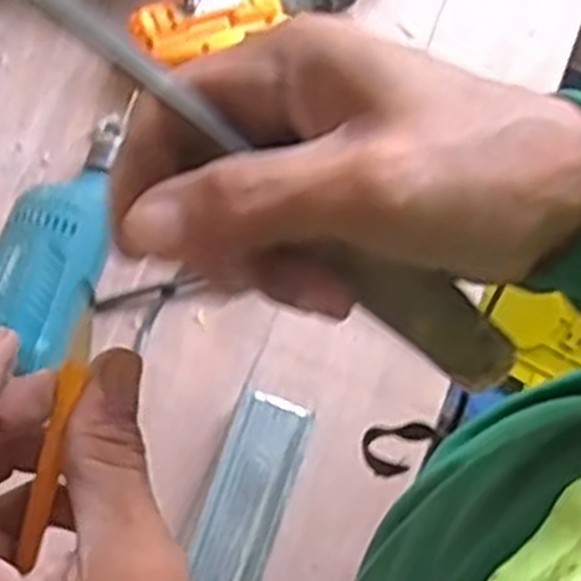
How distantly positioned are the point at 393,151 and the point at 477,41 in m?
0.58

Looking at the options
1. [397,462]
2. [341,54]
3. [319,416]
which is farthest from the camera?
[319,416]

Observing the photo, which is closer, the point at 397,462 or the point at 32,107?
the point at 397,462

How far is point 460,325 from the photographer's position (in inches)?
13.13

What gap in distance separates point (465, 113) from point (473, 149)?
0.01m

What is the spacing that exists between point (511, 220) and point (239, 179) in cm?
7.6

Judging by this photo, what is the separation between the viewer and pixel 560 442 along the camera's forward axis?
1.232 ft

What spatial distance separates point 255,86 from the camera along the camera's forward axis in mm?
281

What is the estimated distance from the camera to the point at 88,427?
280mm

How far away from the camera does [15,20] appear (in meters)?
0.76

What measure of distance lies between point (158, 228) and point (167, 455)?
0.43m

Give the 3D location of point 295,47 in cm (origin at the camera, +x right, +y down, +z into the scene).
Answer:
(0.1, -6.9, 27.9)

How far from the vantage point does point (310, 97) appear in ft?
0.91

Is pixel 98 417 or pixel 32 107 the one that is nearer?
pixel 98 417

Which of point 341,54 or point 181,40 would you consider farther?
point 181,40

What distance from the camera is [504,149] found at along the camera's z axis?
0.27 metres

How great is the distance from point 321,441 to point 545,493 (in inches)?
13.66

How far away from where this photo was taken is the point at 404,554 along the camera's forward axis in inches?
15.23

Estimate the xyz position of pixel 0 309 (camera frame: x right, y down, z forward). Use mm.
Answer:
(-189, 12, 626)

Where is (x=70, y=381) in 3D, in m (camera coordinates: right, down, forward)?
(-0.064, 0.027, 0.282)

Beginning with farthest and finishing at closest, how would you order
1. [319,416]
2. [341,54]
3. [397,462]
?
[319,416] → [397,462] → [341,54]

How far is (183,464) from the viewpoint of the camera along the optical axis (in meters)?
0.67

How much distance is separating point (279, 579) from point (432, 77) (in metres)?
0.45
